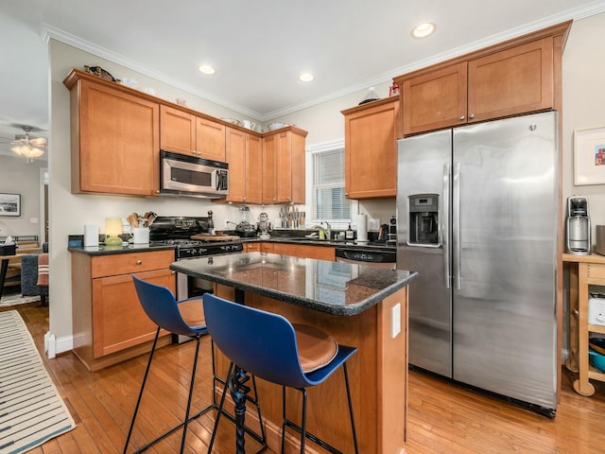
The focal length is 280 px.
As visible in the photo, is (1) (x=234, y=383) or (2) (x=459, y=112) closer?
(1) (x=234, y=383)

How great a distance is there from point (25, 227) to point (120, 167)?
6.20m

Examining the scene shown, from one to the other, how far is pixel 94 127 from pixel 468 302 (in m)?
3.42

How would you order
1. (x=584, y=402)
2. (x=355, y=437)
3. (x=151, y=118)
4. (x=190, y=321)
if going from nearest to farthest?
(x=355, y=437)
(x=190, y=321)
(x=584, y=402)
(x=151, y=118)

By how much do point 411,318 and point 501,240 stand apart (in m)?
0.87

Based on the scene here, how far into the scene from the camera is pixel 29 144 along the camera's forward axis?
4.99 meters

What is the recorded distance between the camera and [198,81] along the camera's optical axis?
347 centimetres

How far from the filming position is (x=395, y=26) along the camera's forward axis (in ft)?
8.05

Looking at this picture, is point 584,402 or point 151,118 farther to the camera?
point 151,118

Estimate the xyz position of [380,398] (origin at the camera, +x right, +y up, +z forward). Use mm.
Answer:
(316, -695, 1137)

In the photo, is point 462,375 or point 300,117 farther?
point 300,117

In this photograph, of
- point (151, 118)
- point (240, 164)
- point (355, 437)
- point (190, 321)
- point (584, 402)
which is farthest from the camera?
point (240, 164)

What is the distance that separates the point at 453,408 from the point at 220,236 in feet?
9.15

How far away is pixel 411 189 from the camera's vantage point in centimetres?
227

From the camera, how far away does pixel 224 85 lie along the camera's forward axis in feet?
11.7

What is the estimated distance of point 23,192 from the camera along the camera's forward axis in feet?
21.7

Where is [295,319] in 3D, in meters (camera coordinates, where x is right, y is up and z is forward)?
(-0.04, -0.47, 1.43)

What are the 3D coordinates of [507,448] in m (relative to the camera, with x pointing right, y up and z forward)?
(1.10, -1.19, 1.51)

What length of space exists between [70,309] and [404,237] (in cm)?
313

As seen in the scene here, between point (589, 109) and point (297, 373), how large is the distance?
3.11 meters

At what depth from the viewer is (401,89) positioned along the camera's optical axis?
240 centimetres

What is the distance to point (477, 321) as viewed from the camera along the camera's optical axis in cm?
198

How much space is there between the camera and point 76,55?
2.67 metres
